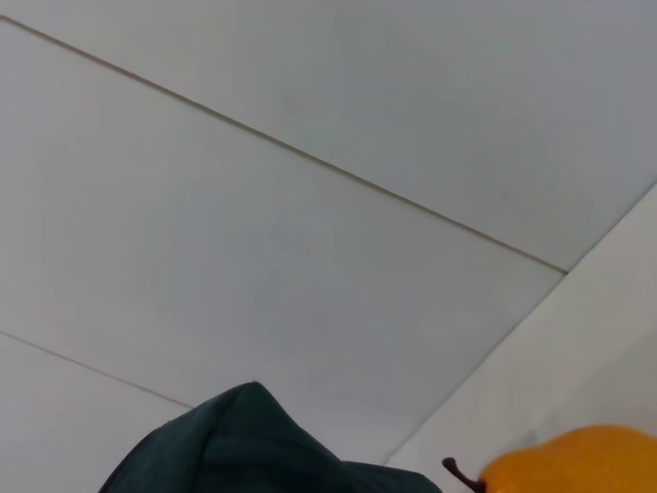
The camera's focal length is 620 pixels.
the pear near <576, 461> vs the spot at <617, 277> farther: The spot at <617, 277>.
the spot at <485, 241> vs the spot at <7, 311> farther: The spot at <7, 311>.
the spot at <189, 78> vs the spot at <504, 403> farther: The spot at <504, 403>.
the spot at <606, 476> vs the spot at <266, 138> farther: The spot at <266, 138>.
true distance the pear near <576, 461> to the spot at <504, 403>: 9 in.
